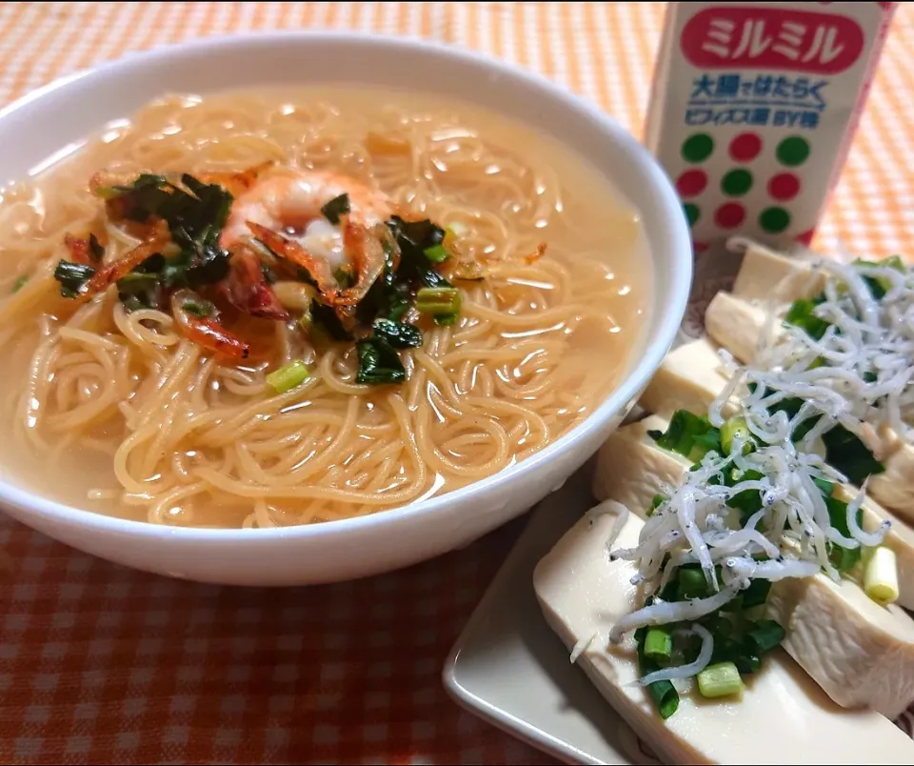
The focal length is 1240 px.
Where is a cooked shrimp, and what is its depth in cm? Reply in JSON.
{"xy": [307, 219], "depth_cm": 29.1}
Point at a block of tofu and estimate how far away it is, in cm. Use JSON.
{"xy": [636, 466], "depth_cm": 26.2}
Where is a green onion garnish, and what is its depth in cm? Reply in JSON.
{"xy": [881, 575], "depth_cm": 24.1}
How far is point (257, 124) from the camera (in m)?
0.34
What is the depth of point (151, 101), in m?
0.33
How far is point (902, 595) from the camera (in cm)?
24.7
